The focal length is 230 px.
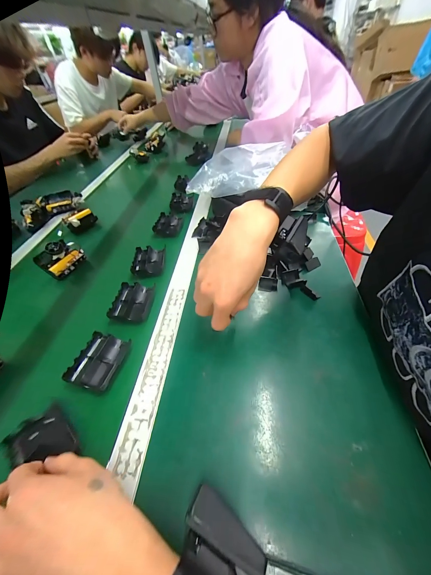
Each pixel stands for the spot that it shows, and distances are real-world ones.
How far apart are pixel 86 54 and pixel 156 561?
1.876 m

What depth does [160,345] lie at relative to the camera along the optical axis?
14.27 inches

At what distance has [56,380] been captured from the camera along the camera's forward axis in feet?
1.524

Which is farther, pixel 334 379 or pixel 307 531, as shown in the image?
pixel 334 379

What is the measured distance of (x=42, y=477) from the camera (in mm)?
199

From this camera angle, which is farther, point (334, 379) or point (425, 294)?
point (334, 379)

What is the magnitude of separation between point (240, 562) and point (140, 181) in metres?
1.234

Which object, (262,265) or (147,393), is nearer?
(262,265)

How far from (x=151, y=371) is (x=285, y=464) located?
200mm

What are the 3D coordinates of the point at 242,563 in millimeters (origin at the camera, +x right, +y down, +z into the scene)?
(21, 213, 178)

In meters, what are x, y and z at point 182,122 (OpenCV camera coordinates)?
(-0.138, -0.700, 0.979)

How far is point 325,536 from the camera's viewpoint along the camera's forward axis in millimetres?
210

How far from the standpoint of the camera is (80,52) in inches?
47.32

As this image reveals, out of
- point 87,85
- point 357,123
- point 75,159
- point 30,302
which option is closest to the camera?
point 357,123

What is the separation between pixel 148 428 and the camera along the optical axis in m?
0.283

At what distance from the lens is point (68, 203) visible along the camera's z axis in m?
0.704

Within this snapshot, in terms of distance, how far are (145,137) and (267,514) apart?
1.460 meters

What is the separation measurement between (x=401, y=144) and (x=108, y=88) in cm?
182.6

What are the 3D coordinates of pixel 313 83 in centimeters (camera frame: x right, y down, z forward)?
(29.0, -60.1, 67.9)

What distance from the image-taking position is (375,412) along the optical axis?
27.0 cm

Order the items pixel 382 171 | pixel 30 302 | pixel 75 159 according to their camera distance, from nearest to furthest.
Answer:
pixel 382 171
pixel 30 302
pixel 75 159

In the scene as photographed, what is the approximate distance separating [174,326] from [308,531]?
0.279m

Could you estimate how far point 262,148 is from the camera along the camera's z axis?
0.525 meters
